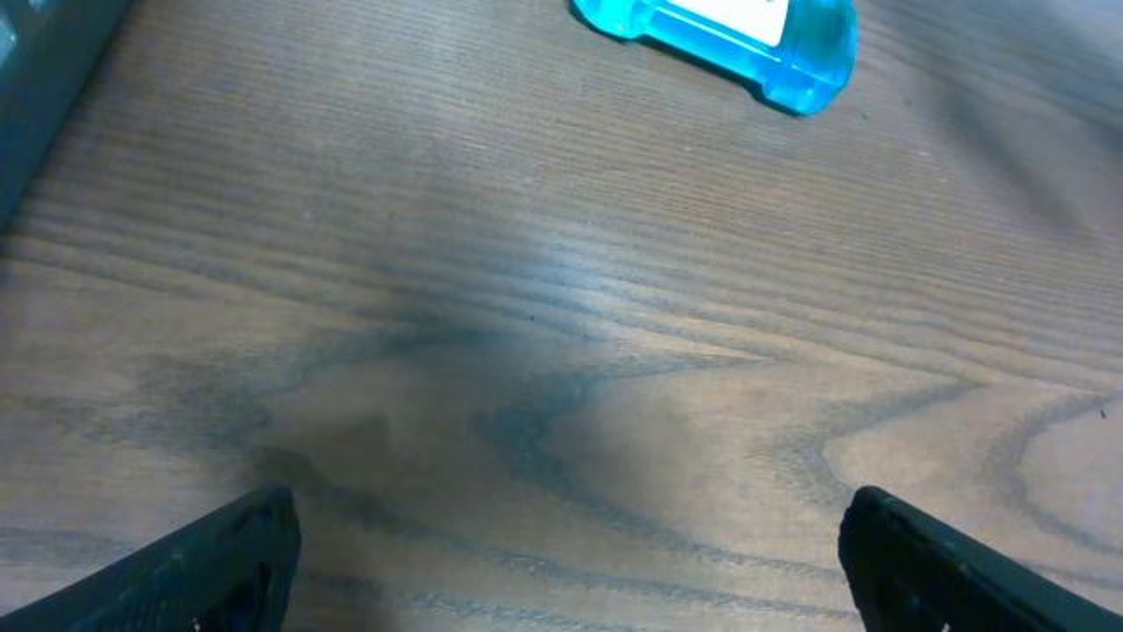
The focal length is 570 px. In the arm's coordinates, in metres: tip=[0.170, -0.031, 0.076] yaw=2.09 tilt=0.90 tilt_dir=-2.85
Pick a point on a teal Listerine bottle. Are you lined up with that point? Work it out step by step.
Teal Listerine bottle: at (781, 43)
Spot straight below the gripper: (483, 540)
Offset right in the picture ≈ 0.115 m
Offset up in the picture ≈ 0.205 m
Picture right, in the arm's axes = (cos(yaw), sin(yaw)) = (cos(2.09), sin(2.09)) = (-0.496, 0.868)
Picture up, in the arm's axes = (-sin(yaw), cos(yaw)) = (-0.868, -0.496)
Move = offset right × picture right + offset up × picture up = 0.115 × (-0.496, 0.868) + 0.205 × (-0.868, -0.496) = (-0.235, -0.002) m
Goal = tip + move = (0.170, -0.031) + (-0.235, -0.002) = (-0.065, -0.033) m
Length of the move = √((-0.235)² + (-0.002)²) = 0.235 m
Lined up (within 0.02 m)? 0.235 ≥ 0.02, so no
